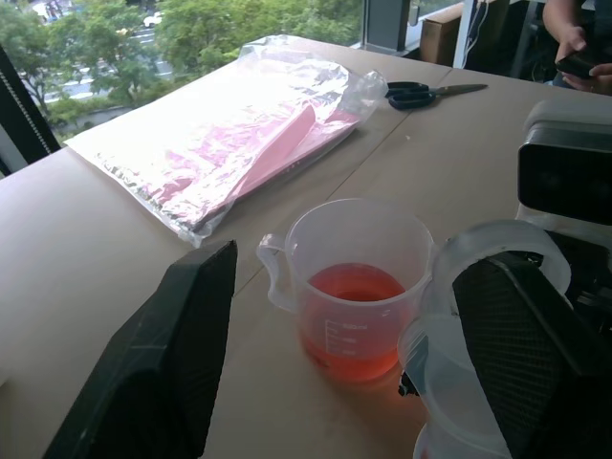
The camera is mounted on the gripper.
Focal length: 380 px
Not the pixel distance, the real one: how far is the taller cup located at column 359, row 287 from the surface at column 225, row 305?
approx 194 millimeters
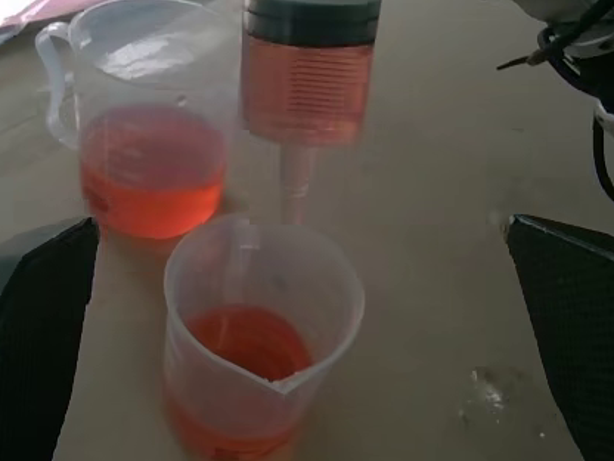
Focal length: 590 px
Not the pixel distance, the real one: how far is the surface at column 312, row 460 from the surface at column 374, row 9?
approx 187 millimeters
